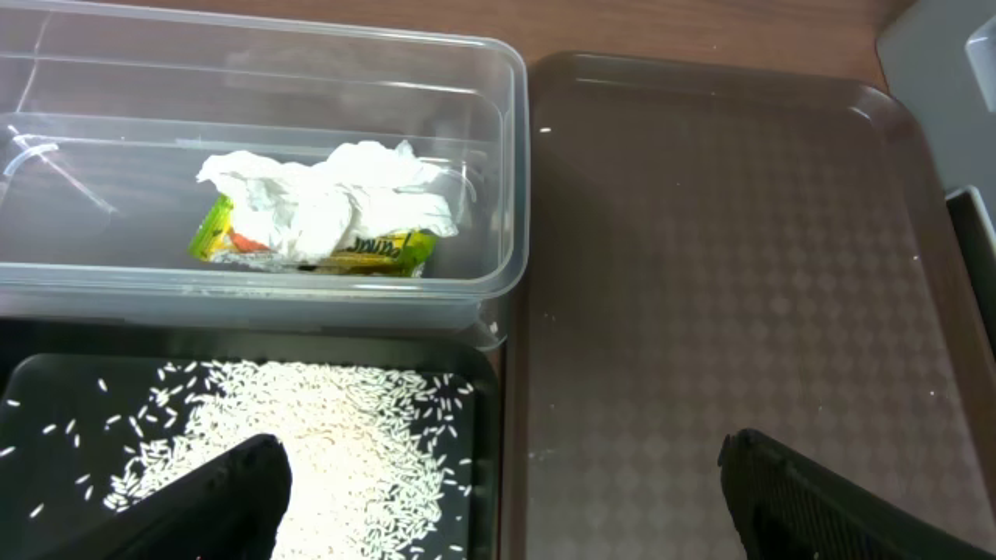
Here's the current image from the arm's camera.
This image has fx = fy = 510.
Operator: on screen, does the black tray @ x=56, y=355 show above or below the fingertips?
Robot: The black tray @ x=56, y=355 appears above the fingertips in the photo.
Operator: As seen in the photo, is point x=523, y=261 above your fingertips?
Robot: Yes.
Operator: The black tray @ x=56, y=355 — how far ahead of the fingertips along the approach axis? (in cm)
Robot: Depth-wise, along the approach, the black tray @ x=56, y=355 lies in front of the fingers by 15.2 cm.
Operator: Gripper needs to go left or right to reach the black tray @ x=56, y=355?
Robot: Aligning the TCP with the black tray @ x=56, y=355 requires a shift to the left.
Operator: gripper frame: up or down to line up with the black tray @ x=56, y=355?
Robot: For pointing at the black tray @ x=56, y=355, the required vertical shift in the end effector's frame is down.
